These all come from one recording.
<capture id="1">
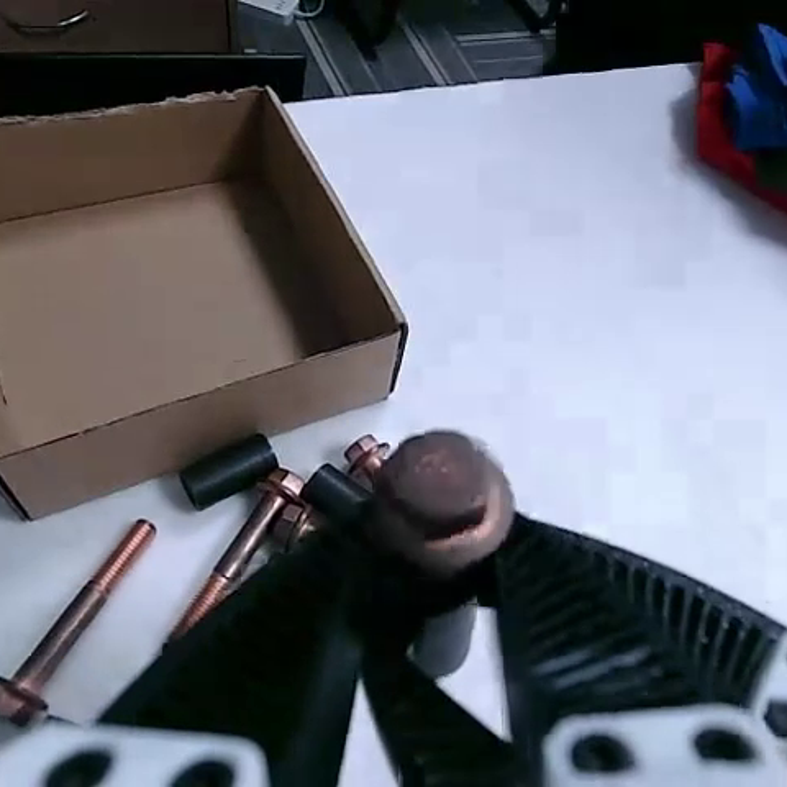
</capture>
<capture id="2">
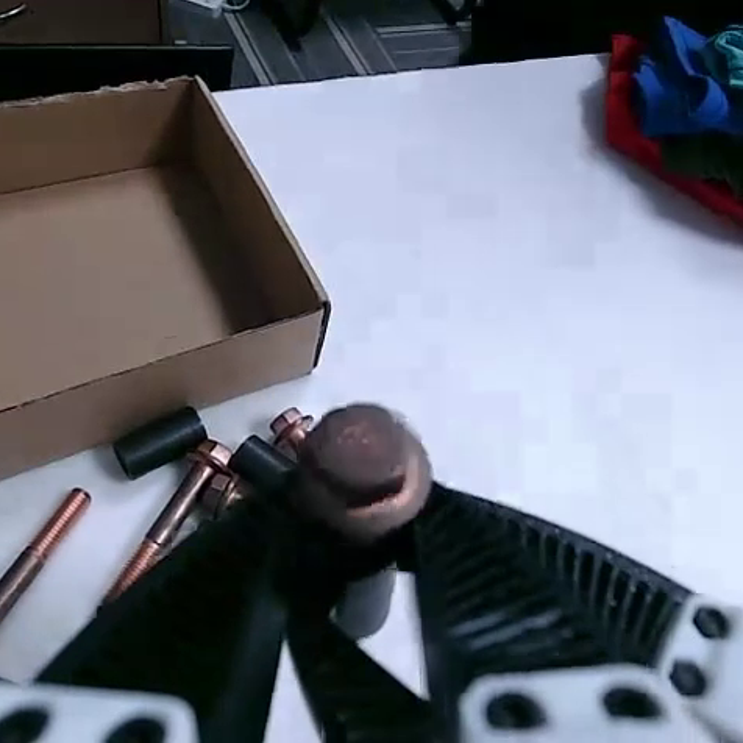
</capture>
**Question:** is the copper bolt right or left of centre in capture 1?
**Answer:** Left

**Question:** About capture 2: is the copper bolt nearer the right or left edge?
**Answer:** Left

